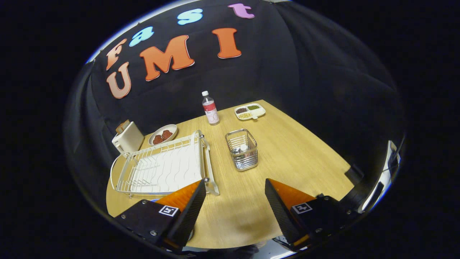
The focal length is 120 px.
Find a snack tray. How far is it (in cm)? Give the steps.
Location: (250, 111)
Edges: (236, 115), (264, 108)
Size in the image = √((264 - 236)² + (115 - 108)²) = 29 px
True size ≈ 15.8 cm
Depth = focal length · true size / size in the image = 120 · 15.8 / 29 = 65.4 cm
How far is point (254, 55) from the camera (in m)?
0.587
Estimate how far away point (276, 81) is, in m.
0.709
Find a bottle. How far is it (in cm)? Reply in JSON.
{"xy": [210, 108], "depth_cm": 53.2}
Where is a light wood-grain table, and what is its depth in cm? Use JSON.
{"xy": [298, 158], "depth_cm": 31.2}
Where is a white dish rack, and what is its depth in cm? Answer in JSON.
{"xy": [161, 167], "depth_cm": 38.4}
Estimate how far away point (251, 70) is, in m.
0.657
